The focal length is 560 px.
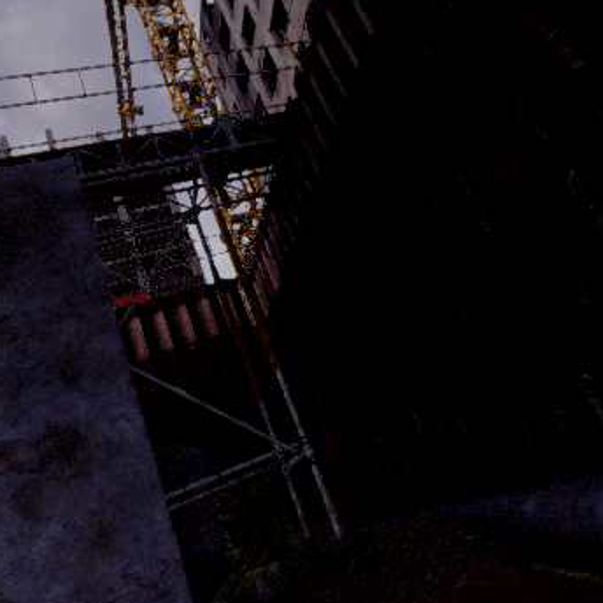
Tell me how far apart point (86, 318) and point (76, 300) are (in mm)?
94

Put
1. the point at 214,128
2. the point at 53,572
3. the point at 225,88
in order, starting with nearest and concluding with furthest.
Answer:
the point at 53,572
the point at 214,128
the point at 225,88

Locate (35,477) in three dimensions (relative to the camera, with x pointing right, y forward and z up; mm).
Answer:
(-962, 2176, -623)

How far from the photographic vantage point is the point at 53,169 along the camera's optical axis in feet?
8.76

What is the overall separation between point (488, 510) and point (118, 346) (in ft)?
12.6

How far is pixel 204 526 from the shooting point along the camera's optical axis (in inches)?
331

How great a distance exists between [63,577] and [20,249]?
130 cm

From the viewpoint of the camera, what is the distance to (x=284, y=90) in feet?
107

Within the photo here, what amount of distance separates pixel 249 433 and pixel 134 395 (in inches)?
381

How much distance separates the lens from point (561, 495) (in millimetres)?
4022

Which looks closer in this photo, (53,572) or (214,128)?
(53,572)

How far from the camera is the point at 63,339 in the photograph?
7.81ft

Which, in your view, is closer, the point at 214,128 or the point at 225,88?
the point at 214,128

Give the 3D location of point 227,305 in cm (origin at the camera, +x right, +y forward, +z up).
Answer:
(-107, 824, -2)

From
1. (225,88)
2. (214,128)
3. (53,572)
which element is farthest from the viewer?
(225,88)

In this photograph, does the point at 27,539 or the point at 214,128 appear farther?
the point at 214,128

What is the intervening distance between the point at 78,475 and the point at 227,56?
4405 centimetres

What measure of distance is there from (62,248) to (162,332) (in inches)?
391

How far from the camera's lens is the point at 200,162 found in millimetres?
7343

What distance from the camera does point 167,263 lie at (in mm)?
45802

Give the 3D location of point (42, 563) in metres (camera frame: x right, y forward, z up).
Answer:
(-0.88, 2.08, -0.88)

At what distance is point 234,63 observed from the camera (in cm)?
4002

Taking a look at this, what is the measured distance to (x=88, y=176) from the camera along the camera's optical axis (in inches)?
274
